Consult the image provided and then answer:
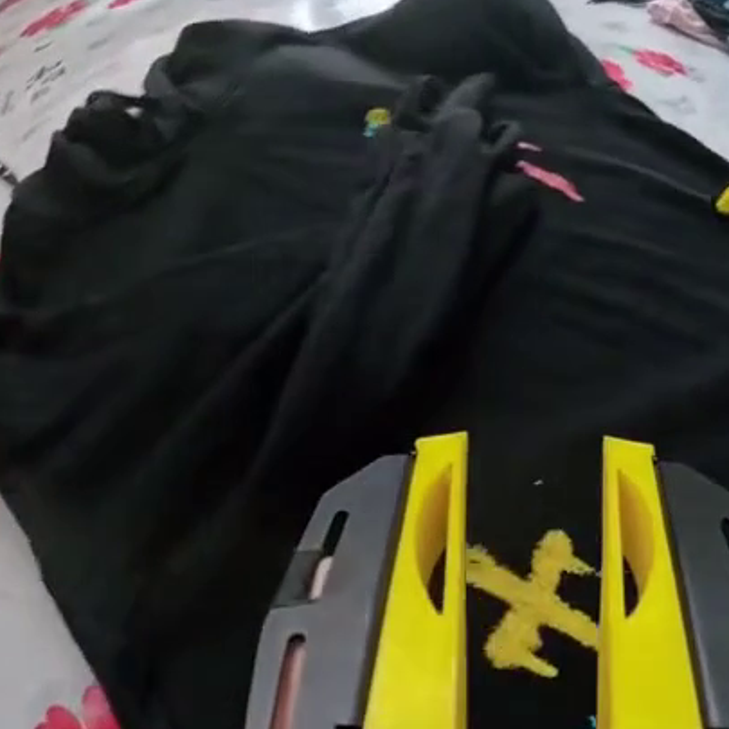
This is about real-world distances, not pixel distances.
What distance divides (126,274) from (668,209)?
1.455ft

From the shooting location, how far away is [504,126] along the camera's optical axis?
431 mm

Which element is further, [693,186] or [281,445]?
[693,186]

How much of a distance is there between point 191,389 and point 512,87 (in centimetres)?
44.2

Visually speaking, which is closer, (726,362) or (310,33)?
(726,362)

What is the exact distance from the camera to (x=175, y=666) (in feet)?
0.796

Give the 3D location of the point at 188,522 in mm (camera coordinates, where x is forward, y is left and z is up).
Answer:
(274, 102, -82)

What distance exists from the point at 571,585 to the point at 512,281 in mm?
206

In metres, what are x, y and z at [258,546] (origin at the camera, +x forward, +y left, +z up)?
(0.268, 0.061, -0.094)

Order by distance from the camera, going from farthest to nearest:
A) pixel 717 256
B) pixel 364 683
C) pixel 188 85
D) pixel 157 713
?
pixel 188 85 → pixel 717 256 → pixel 157 713 → pixel 364 683

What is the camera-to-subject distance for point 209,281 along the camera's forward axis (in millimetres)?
353

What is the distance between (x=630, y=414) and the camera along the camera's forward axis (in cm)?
27.8

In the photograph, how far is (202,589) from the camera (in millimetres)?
258

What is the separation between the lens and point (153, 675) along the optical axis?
0.240 metres

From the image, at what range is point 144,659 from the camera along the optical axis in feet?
0.800

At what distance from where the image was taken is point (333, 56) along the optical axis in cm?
50.9

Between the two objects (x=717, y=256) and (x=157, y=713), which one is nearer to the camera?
(x=157, y=713)

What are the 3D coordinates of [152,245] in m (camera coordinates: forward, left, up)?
(0.386, 0.167, 0.092)

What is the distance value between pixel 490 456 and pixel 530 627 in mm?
97

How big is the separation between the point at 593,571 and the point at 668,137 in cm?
44.1

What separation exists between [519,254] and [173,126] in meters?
0.325

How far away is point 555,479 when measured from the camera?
0.264m

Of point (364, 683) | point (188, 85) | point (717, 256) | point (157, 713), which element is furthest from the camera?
point (188, 85)
